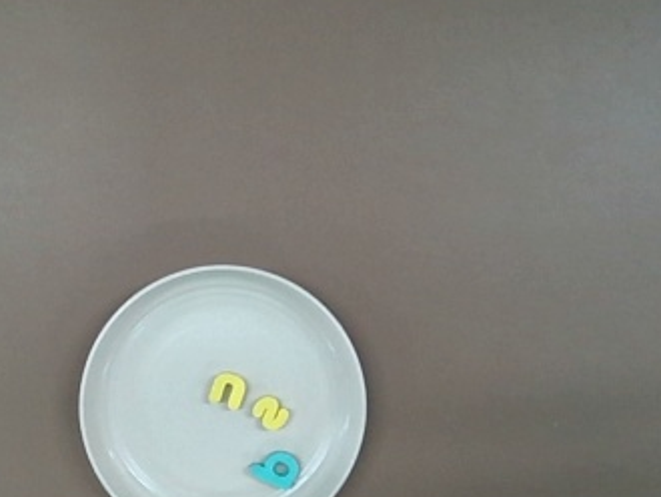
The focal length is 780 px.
<question>Please report the distance between the lens and the surface at (503, 487). (in inches) Round it.</question>
<answer>22 inches</answer>
<question>If you stretched a string from the beige plate @ (155, 419) straight to the surface at (461, 335), how long would it be in inches? Round it.</question>
<answer>9 inches</answer>
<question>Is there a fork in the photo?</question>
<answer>No, there is no fork in the photo.</answer>
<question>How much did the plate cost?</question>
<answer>The photo can't show that.</answer>
<question>does the camera sit more than 10 inches from the beige plate @ (155, 419)
(Y/N)</question>
<answer>Y</answer>
<question>How far would I have to move to get from the surface at (291, 399) to the surface at (285, 19) in a straight line in inches? Round it.</question>
<answer>11 inches</answer>
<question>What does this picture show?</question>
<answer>A pale round plate holding two yellow letter-shaped pieces and one teal one sits on a plain brownish-grey surface.</answer>
